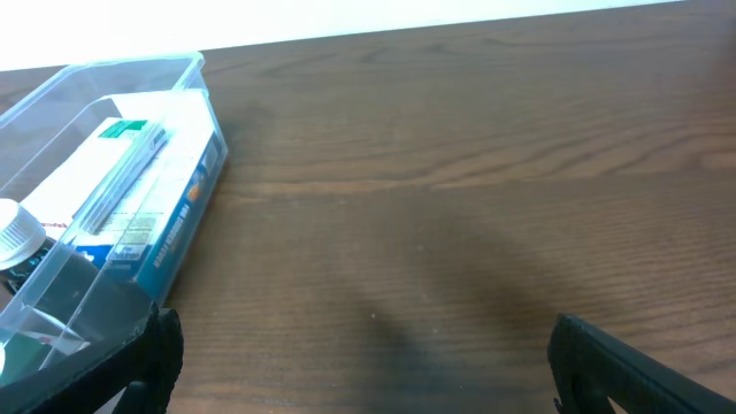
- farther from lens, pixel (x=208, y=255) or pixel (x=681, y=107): pixel (x=681, y=107)
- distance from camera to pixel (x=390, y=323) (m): 0.24
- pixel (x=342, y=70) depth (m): 0.48
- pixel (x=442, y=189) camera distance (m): 0.32
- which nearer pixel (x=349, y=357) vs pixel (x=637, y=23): pixel (x=349, y=357)
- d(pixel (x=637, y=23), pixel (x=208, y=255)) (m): 0.60
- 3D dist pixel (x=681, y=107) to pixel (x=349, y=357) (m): 0.40
